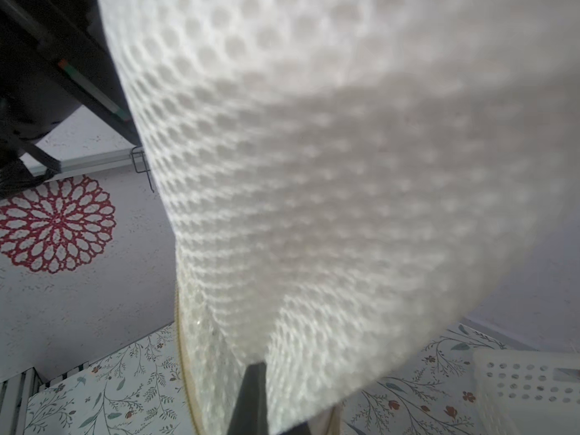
Depth reading at point (449, 431)? Use cm. Tell me briefly. Answer: Roughly 38.8 cm from the viewpoint.
Depth reading at point (561, 305)? Use cm. Tell me briefly. Answer: Roughly 49.2 cm from the viewpoint.
Depth reading at point (312, 426)? Use cm. Tell me briefly. Answer: Roughly 7.5 cm from the viewpoint.
Depth reading at point (104, 260)? Use cm. Tell me briefly. Answer: Roughly 60.1 cm from the viewpoint.
Depth reading at point (547, 356)? Use cm. Tell me briefly. Answer: Roughly 38.4 cm from the viewpoint.
Depth reading at point (578, 264)? Use cm. Tell me briefly. Answer: Roughly 46.5 cm from the viewpoint.
Point (561, 305) from point (449, 431), distance? Use cm. Tell me briefly. Answer: It comes to 28.5 cm.
Compute the depth of point (116, 412) in camera coordinates. Use cm. Tell me briefly. Answer: Its depth is about 44.5 cm.
